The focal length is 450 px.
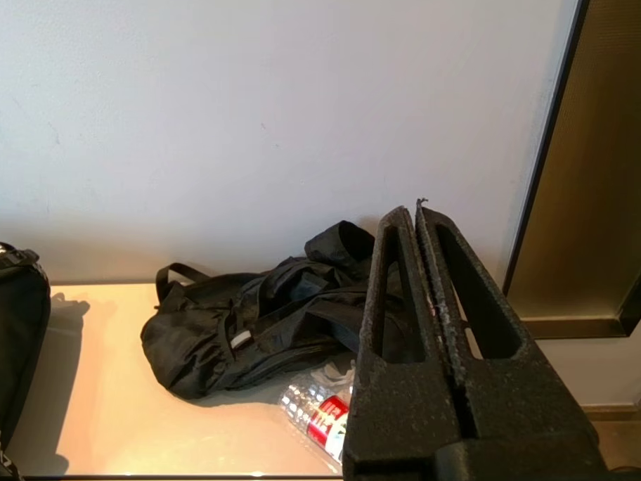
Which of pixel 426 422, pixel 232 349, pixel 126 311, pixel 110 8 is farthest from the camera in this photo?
pixel 126 311

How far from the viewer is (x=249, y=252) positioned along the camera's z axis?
2.743 feet

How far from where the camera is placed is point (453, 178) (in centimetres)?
68.6

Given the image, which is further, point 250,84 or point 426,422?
point 250,84

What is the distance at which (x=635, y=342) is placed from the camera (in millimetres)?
1021

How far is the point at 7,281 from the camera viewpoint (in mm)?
736

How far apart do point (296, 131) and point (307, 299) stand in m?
0.25

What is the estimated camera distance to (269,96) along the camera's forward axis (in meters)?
0.61

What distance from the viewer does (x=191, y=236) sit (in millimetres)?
819

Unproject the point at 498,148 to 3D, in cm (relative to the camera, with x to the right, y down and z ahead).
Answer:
(25.9, -13.3, 63.9)

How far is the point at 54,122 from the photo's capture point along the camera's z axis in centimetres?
66.8

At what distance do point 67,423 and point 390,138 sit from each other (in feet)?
2.15

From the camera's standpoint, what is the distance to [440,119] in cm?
61.3

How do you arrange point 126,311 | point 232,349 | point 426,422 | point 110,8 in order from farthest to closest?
point 126,311 → point 232,349 → point 110,8 → point 426,422

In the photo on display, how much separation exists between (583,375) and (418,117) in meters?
0.94

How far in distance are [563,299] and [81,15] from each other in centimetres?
95.9

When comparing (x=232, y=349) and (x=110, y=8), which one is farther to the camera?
(x=232, y=349)

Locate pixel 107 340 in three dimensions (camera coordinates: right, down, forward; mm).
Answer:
(-374, 177, 828)

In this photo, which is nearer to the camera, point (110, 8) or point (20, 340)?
point (110, 8)

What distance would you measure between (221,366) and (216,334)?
0.05 m

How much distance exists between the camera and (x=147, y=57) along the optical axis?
1.920ft

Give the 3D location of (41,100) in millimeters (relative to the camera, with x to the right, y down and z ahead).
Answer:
(-380, -191, 645)

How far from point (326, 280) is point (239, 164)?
0.22 metres
